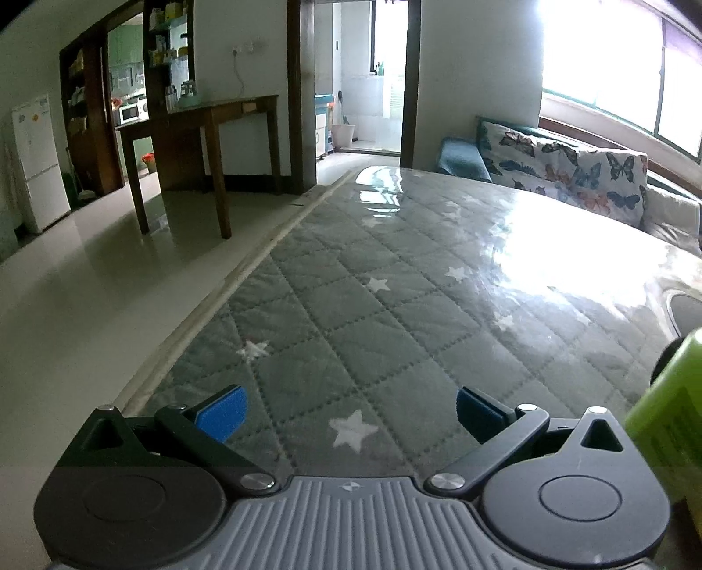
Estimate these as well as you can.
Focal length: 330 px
How far do you reckon the wooden side table at <213, 161> is from the grey star-patterned table cover at <395, 307>? I need it in inches. Answer: around 60.9 in
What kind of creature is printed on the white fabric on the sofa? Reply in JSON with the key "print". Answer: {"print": "butterflies"}
How far is the spot at <571, 197> from the spot at <340, 71>? I need it in inches. Answer: around 134.0 in
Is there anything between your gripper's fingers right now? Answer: No, the fingers are open and not holding anything.
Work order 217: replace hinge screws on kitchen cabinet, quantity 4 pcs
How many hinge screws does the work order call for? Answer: 4 pcs
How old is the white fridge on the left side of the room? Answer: I can't tell the fridge's age from a photo.
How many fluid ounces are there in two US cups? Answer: 16 fluid ounces
Where along the depth axis is the wooden side table at <213, 161>, counting from the camera? I need it in inches. Answer: around 55.0 in
Which one is farther, camera-wise: the spot at <571, 197> or the grey star-patterned table cover at <395, 307>? Answer: the spot at <571, 197>
